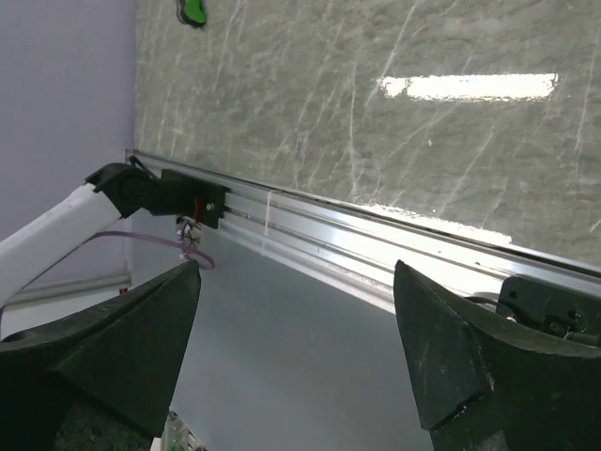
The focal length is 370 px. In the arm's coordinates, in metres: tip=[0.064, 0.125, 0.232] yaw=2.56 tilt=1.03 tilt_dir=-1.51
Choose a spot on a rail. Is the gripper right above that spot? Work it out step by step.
Rail: pixel (377, 247)
Where the gripper would land: (496, 222)
Offset right in the image ≈ -0.116 m
Offset up in the image ≈ -0.037 m
Image right, in the arm's axes = (cos(yaw), sin(yaw)) = (cos(2.56), sin(2.56)) = (-0.836, 0.549)
Image up, in the arm's axes = (-sin(yaw), cos(yaw)) = (-0.549, -0.836)
Move = offset right × image right + offset up × image up = -0.116 × (-0.836, 0.549) + (-0.037) × (-0.549, -0.836) = (0.117, -0.033) m
Target = tip + move = (0.064, 0.125) + (0.117, -0.033) = (0.181, 0.092) m
Distance to move = √(0.117² + (-0.033)²) = 0.122 m
Lined up (within 0.02 m)? 0.122 ≥ 0.02, so no
